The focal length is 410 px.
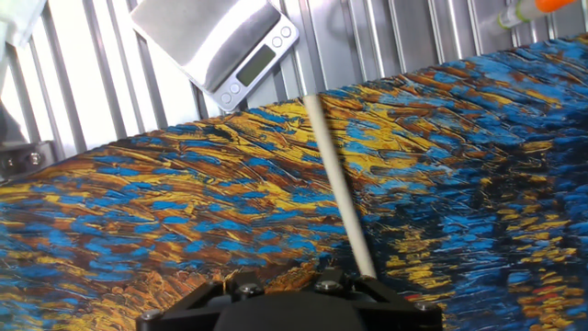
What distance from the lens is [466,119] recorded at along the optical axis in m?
0.42

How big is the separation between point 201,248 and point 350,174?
16.4cm

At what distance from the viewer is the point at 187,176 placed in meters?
0.40

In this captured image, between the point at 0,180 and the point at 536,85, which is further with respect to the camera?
the point at 536,85

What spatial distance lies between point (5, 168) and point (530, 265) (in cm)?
51.2

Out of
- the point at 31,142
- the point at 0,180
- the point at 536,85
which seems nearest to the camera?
the point at 0,180

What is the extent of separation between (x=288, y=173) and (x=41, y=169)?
0.753ft

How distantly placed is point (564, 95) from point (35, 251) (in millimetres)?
543

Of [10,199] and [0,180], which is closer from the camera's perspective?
[0,180]

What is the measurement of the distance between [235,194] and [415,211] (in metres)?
0.18

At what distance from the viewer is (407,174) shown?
41.7cm

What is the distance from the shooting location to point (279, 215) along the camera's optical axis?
41.1 cm

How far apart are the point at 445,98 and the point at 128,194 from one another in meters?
0.32

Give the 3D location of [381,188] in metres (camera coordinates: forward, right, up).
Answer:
(0.417, 0.086, -0.026)

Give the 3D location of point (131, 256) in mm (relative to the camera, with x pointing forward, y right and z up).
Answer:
(405, -160, -92)

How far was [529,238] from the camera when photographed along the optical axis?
431 millimetres

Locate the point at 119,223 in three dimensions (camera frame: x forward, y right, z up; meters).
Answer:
(0.401, -0.170, -0.060)

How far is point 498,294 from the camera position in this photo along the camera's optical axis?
43.5 centimetres

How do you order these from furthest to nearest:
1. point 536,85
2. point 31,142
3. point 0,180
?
point 536,85 → point 31,142 → point 0,180

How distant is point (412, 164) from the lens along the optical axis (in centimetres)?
41.7

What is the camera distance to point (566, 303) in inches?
17.29

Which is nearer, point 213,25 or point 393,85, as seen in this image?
point 213,25

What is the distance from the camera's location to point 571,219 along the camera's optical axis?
0.43m
